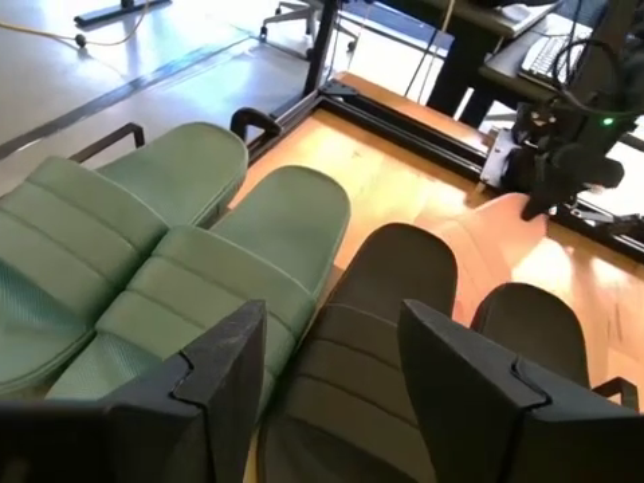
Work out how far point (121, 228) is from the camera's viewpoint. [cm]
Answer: It's 21.5 centimeters away.
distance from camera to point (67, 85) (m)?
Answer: About 1.999 meters.
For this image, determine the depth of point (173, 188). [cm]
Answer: The camera is 27.9 centimeters from point (173, 188).
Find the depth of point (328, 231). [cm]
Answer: It's 29.7 centimeters away.
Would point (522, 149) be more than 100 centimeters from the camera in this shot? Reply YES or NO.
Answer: NO
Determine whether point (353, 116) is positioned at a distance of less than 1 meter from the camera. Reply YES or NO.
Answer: YES
